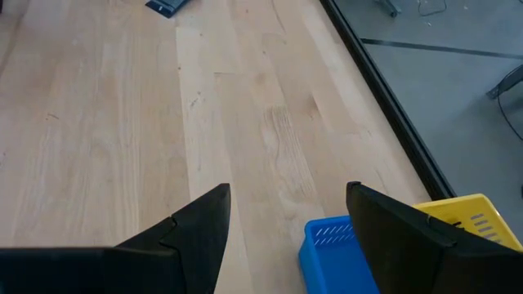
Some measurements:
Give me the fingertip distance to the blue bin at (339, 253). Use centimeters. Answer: 19.2
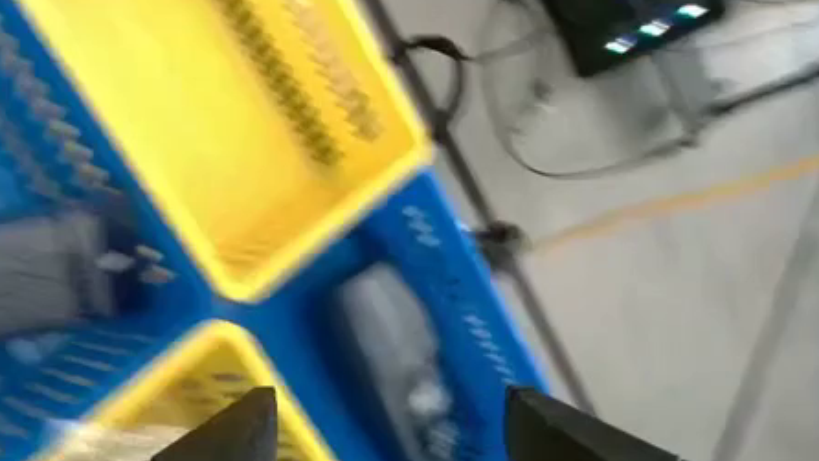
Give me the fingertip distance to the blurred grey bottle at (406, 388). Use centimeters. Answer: 13.1
